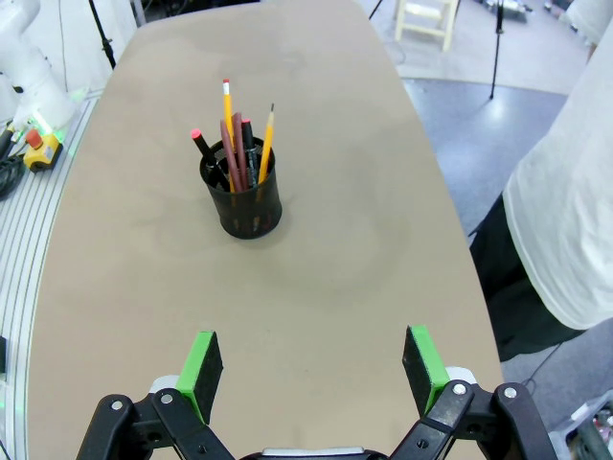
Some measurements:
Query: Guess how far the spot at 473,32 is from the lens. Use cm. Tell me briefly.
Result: Roughly 248.9 cm.
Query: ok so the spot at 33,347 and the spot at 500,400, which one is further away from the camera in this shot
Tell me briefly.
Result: The spot at 33,347 lies farther out.
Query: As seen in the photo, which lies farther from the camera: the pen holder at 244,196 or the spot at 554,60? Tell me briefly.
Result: The spot at 554,60 is deeper.
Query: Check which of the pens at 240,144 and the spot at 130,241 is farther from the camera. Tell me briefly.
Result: It would be the spot at 130,241.
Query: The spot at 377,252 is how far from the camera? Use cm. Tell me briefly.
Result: I'd estimate 42.1 cm.
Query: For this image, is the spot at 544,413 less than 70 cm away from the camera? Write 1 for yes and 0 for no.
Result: 0
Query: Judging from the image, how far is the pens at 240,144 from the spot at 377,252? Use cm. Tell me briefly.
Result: Just about 20.7 cm.
